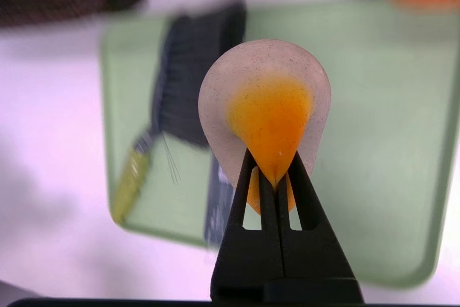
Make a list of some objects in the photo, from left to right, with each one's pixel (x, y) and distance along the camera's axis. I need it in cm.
black brush: [191, 45]; 25.4 cm
orange object: [271, 114]; 9.8 cm

